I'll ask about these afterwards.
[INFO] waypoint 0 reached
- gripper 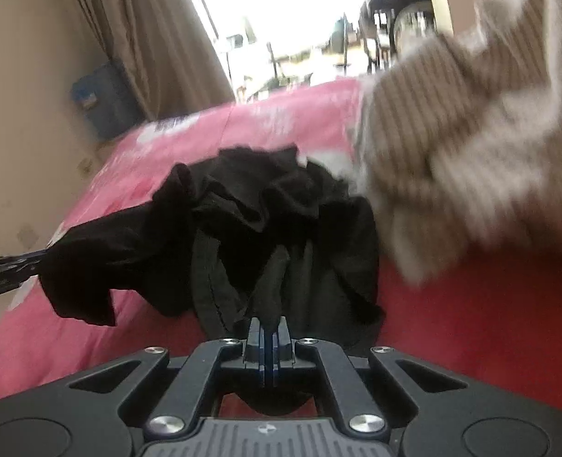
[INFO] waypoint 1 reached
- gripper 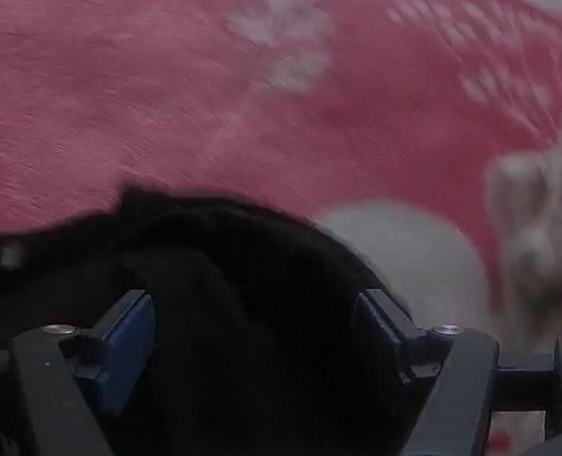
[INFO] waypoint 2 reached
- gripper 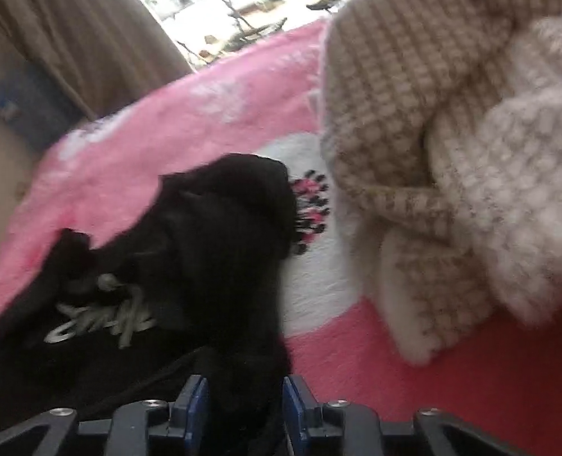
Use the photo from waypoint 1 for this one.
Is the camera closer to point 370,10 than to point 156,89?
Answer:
no
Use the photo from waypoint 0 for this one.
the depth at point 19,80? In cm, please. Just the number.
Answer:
109.5
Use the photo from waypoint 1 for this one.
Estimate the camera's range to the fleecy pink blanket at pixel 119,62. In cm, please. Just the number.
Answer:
31.9
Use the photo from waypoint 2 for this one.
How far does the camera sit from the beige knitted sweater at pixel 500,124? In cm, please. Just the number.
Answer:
17.6
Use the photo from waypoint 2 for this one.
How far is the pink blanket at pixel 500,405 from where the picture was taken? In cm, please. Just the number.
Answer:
17.6
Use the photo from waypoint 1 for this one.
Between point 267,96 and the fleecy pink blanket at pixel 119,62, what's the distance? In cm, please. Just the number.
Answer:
9.1
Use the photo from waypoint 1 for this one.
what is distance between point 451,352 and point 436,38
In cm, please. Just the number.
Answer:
28.6
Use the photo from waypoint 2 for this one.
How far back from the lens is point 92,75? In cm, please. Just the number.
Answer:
154.3
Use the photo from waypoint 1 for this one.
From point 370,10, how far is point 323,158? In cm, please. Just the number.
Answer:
13.8
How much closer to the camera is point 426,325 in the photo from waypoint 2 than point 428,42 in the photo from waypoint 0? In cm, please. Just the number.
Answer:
14.8
